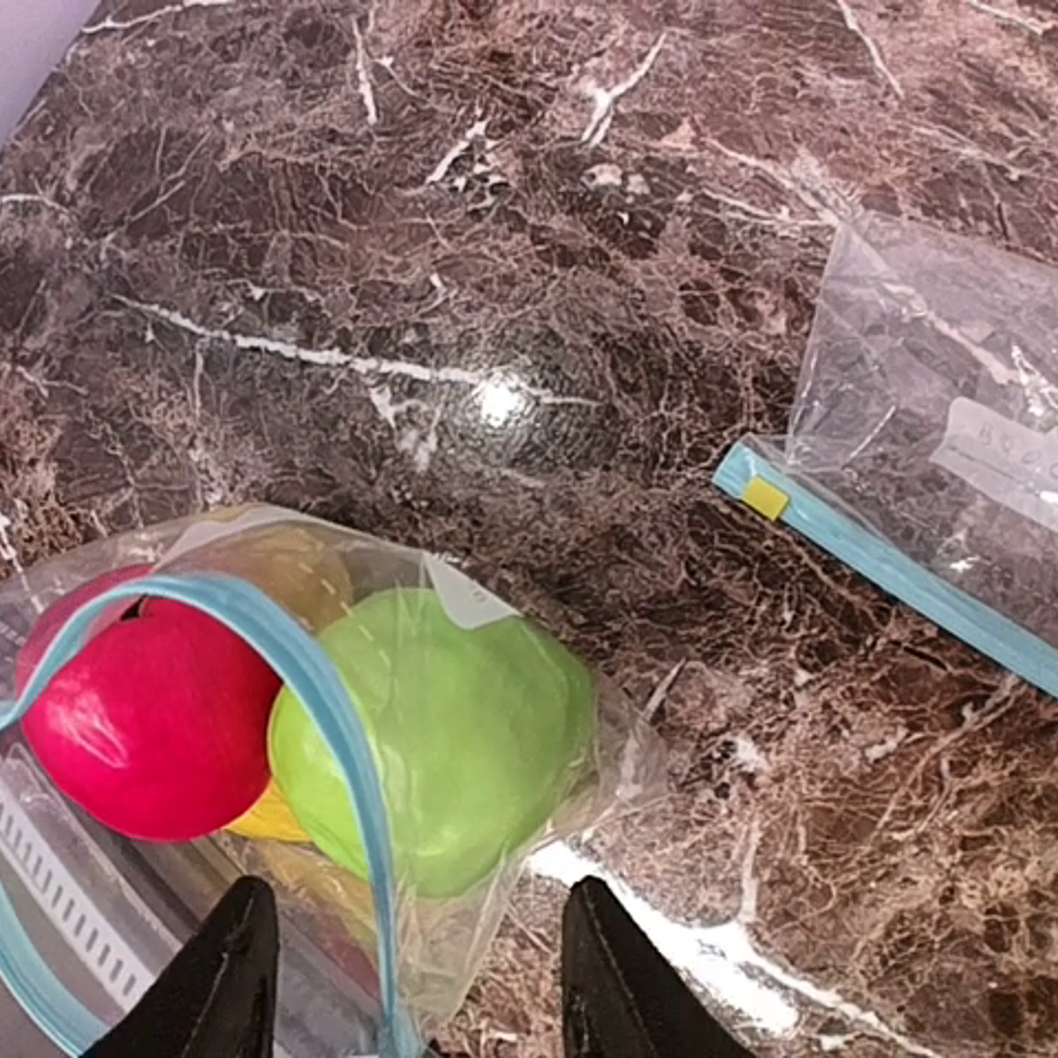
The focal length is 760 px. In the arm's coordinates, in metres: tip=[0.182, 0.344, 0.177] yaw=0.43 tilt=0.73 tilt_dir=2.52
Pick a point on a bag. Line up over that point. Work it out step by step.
Bag: pixel (435, 739)
Where the gripper would land: (624, 757)
Error right in the image ≈ -0.020 m
Error up in the image ≈ 0.019 m
Image right, in the arm's axes = (cos(yaw), sin(yaw)) = (cos(0.43), sin(0.43)) = (0.909, 0.417)
Image up, in the arm's axes = (-sin(yaw), cos(yaw)) = (-0.417, 0.909)
Move = error right × image right + error up × image up = -0.020 × (0.909, 0.417) + 0.019 × (-0.417, 0.909) = (-0.026, 0.009) m
Target = tip + move = (0.182, 0.344) + (-0.026, 0.009) = (0.156, 0.353) m
Length of the move = √((-0.026)² + 0.009²) = 0.028 m
Lined up before the move (within 0.02 m)? 0.028 ≥ 0.02, so no
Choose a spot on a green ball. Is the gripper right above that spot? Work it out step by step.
Green ball: pixel (474, 715)
Where the gripper would land: (624, 757)
Error right in the image ≈ -0.013 m
Error up in the image ≈ 0.024 m
Image right, in the arm's axes = (cos(yaw), sin(yaw)) = (cos(0.43), sin(0.43)) = (0.909, 0.417)
Image up, in the arm's axes = (-sin(yaw), cos(yaw)) = (-0.417, 0.909)
Move = error right × image right + error up × image up = -0.013 × (0.909, 0.417) + 0.024 × (-0.417, 0.909) = (-0.022, 0.016) m
Target = tip + move = (0.182, 0.344) + (-0.022, 0.016) = (0.160, 0.360) m
Length of the move = √((-0.022)² + 0.016²) = 0.027 m
Lined up (within 0.02 m)? 0.027 ≥ 0.02, so no
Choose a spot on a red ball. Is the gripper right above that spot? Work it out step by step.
Red ball: pixel (146, 728)
Where the gripper would land: (624, 757)
Error right in the image ≈ -0.087 m
Error up in the image ≈ 0.019 m
Image right, in the arm's axes = (cos(yaw), sin(yaw)) = (cos(0.43), sin(0.43)) = (0.909, 0.417)
Image up, in the arm's axes = (-sin(yaw), cos(yaw)) = (-0.417, 0.909)
Move = error right × image right + error up × image up = -0.087 × (0.909, 0.417) + 0.019 × (-0.417, 0.909) = (-0.087, -0.019) m
Target = tip + move = (0.182, 0.344) + (-0.087, -0.019) = (0.095, 0.325) m
Length of the move = √((-0.087)² + (-0.019)²) = 0.089 m
Lined up (within 0.02 m)? 0.089 ≥ 0.02, so no
